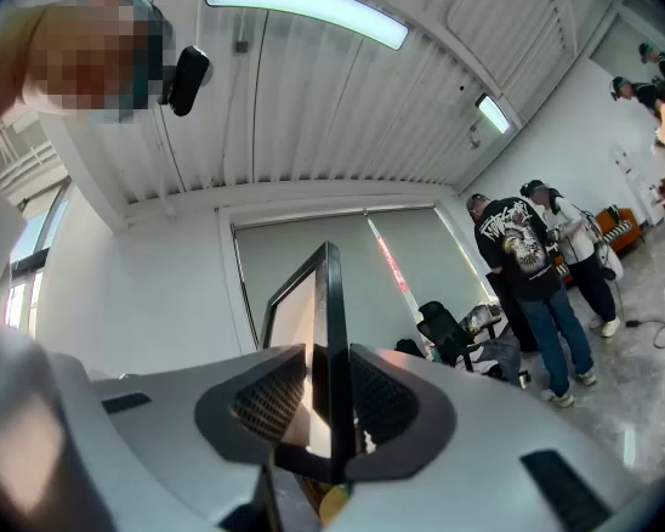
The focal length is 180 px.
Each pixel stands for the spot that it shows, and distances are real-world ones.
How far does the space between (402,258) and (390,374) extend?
8.573 ft

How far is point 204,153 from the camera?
1.318 m

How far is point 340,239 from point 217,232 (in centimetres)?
141.6

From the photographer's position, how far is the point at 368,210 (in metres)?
2.682

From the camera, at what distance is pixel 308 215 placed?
225.9cm

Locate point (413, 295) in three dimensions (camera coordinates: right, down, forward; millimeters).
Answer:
(1043, 390, 2276)

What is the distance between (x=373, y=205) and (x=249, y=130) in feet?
6.421

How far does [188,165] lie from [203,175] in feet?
0.612

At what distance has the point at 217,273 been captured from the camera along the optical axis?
147.1cm

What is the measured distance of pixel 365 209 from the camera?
2.654 meters

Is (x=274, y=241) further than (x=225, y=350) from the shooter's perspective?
Yes

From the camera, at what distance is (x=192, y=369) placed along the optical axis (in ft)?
0.216

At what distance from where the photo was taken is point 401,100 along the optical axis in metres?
1.520

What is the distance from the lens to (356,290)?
2061 millimetres

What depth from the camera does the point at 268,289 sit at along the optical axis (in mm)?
1761

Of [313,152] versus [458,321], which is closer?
[313,152]

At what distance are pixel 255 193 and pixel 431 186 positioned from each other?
3316 mm

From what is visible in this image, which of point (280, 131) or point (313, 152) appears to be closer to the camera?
point (280, 131)

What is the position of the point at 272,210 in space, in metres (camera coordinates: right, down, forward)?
(-0.687, -0.630, 1.987)

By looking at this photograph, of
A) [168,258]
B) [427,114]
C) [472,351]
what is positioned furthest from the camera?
[427,114]

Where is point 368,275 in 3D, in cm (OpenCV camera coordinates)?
(43.2, 11.1, 220.1)

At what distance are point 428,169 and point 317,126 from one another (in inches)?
91.36

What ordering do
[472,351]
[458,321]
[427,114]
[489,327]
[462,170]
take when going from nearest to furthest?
[472,351] → [489,327] → [427,114] → [458,321] → [462,170]
